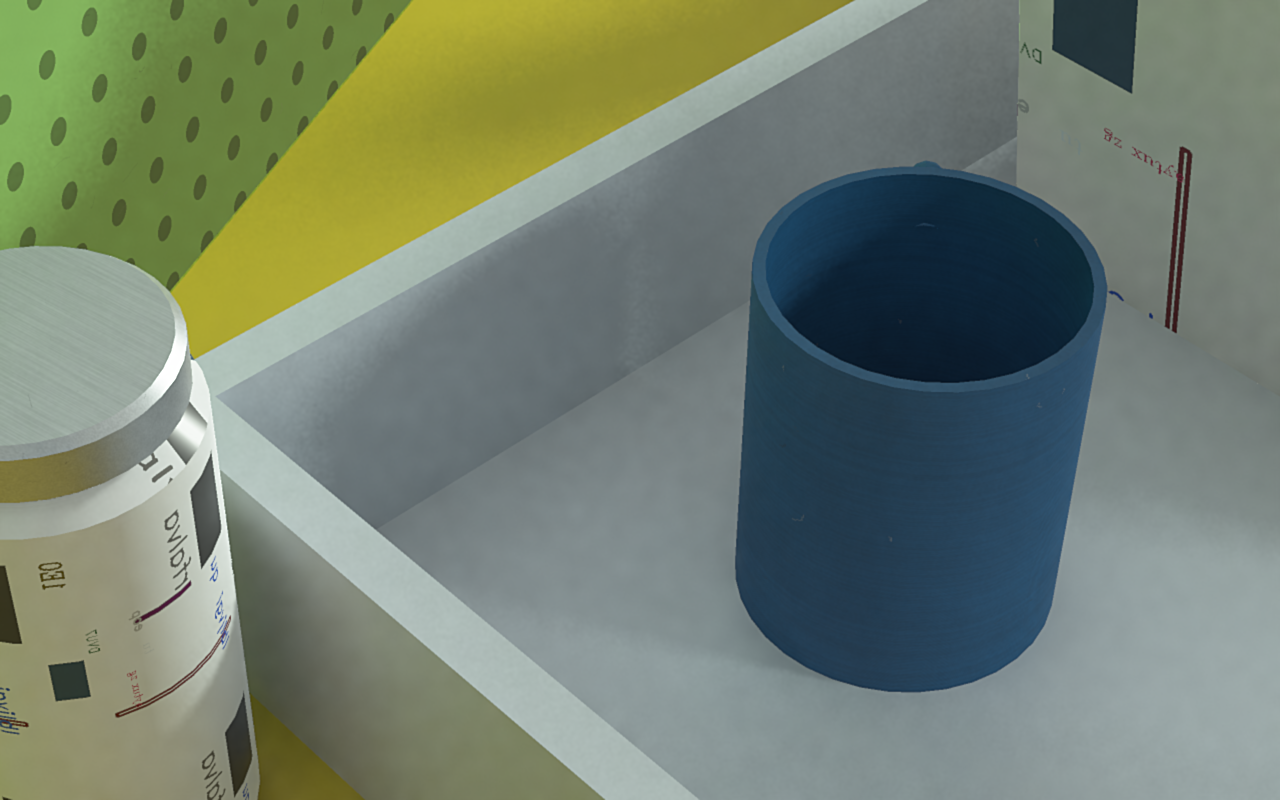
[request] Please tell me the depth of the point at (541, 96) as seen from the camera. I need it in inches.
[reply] 31.6
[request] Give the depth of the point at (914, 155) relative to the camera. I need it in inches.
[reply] 29.4
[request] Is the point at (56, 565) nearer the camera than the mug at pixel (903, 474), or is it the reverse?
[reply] point at (56, 565)
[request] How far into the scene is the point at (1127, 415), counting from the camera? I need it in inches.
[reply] 27.2
